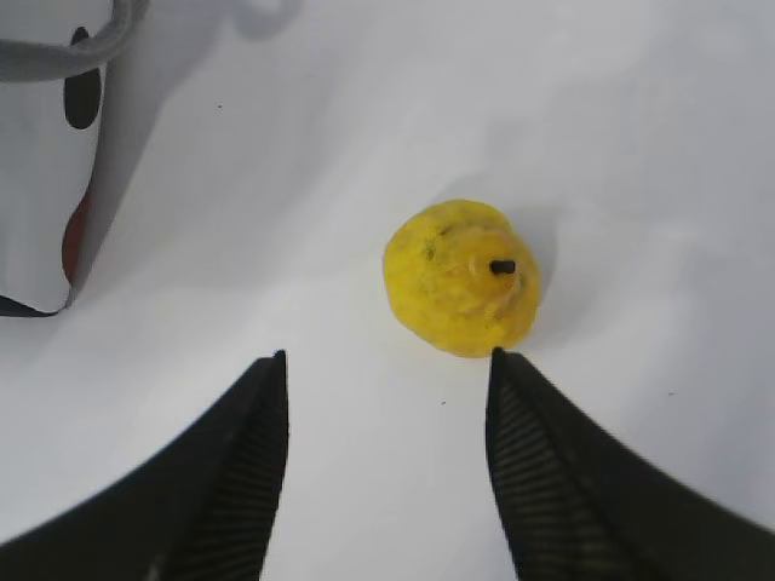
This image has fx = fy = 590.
> If the robot was trying to centre the lunch bag at (x=42, y=170), did its aim overshoot to the left?
no
> Suppose the lunch bag at (x=42, y=170) moved straight down the image without any sideways drift. Would it end up in the right half of the frame?
no
